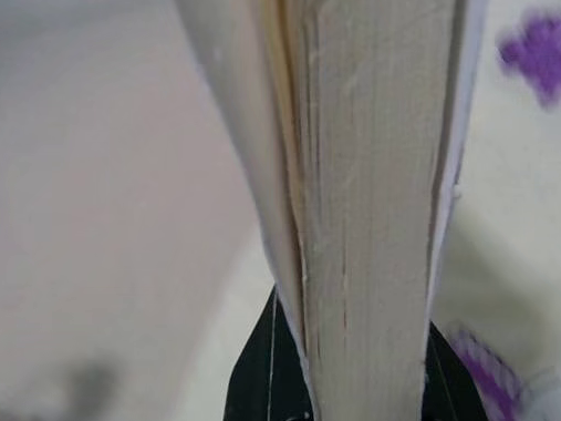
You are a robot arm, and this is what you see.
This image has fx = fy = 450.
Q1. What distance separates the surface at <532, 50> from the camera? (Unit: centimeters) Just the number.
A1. 44.7

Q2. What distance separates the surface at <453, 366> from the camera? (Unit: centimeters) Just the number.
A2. 7.3

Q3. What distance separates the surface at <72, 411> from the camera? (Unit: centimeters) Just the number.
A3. 44.9

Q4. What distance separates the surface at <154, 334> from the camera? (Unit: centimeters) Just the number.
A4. 46.4

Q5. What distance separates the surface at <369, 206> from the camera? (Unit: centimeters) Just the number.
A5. 6.0

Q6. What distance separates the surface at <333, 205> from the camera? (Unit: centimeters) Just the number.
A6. 6.0

